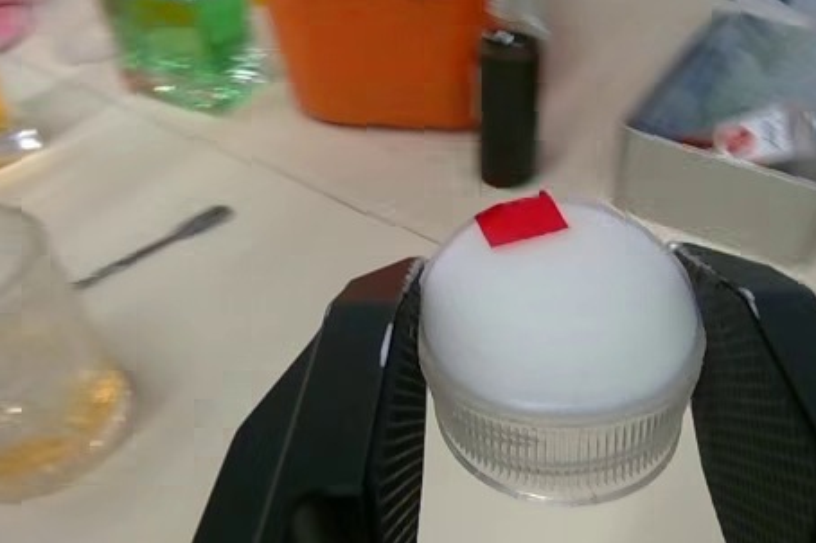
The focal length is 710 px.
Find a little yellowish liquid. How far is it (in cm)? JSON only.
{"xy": [15, 425], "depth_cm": 25.3}
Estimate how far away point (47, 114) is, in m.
0.499
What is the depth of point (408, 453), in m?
0.078
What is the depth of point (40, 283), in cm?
24.0
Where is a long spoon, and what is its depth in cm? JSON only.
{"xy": [159, 245], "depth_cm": 38.6}
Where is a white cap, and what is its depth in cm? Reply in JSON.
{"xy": [558, 319], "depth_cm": 8.1}
